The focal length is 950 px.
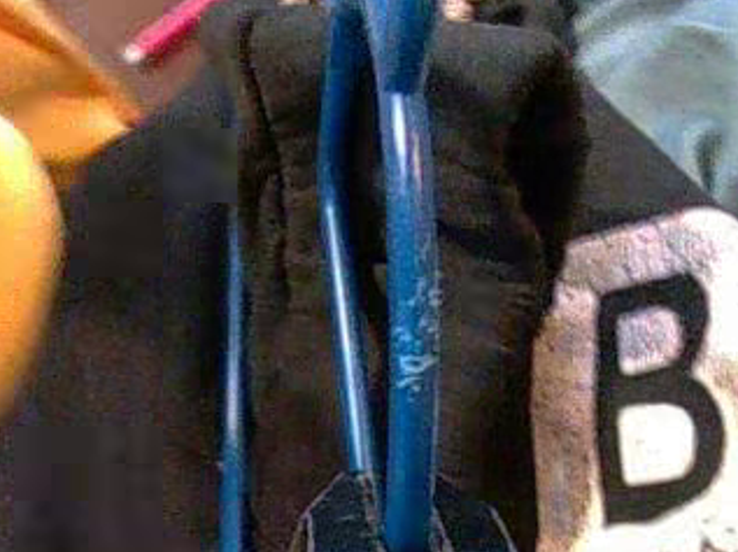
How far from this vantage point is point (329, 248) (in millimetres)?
130

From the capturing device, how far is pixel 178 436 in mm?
157

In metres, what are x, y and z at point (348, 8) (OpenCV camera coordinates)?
(-0.003, -0.034, 0.125)

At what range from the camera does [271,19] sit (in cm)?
14.4

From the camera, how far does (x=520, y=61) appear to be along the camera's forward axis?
0.460ft

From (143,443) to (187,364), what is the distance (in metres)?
0.016

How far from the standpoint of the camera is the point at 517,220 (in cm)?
14.1

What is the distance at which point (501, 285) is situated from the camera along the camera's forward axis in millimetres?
140

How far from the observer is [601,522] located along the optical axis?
16.6 centimetres

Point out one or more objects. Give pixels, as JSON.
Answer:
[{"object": "blue hanger", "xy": [401, 250]}]

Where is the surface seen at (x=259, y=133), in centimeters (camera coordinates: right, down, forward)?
(-1.7, -2.1, 14.6)

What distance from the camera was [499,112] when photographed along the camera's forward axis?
140 millimetres

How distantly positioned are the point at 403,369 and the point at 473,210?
5.8cm

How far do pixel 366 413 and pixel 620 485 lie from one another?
0.075 metres
